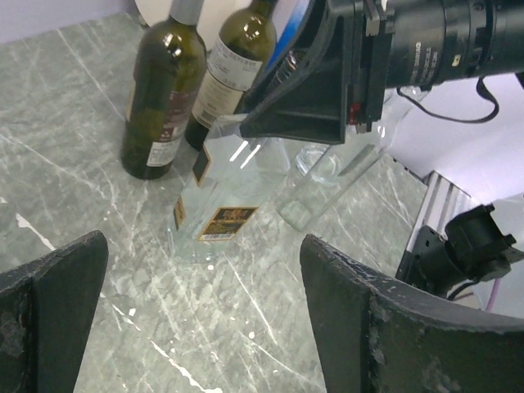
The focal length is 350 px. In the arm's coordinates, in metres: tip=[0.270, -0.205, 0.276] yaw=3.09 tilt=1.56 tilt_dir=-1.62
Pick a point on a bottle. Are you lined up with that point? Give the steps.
Bottle: at (170, 59)
Where the gripper would land if lowered vertically: (126, 374)
Gap right in the picture ≈ -0.022 m (measured in the arm's xy plane; from this camera angle, the point appears right of the landing spot)
Gap up in the picture ≈ 0.247 m
Picture right, in the arm's axes = (cos(yaw), sin(yaw)) = (cos(3.09), sin(3.09)) = (-0.999, 0.052)
Picture up, in the arm's axes = (-sin(yaw), cos(yaw)) = (-0.052, -0.999)
Move = gap right × picture right + gap up × picture up = -0.022 × (-0.999, 0.052) + 0.247 × (-0.052, -0.999) = (0.009, -0.248) m
Target = tip + move = (0.270, -0.205) + (0.009, -0.248) = (0.279, -0.453) m
Length of the move = √(0.009² + (-0.248)²) = 0.248 m
Lined up (within 0.02 m)? 0.248 ≥ 0.02, so no
